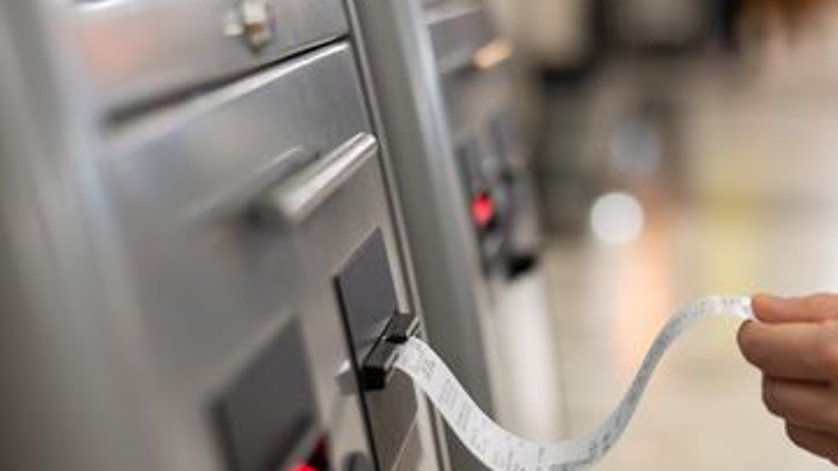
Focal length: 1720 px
The direct distance between the ticket dispensing slot seen at (377, 363) and the curled receipt paper seen at (548, 453) works out to 8.2 cm.
The depth of the ticket dispensing slot seen at (377, 363) is 64.1 cm.
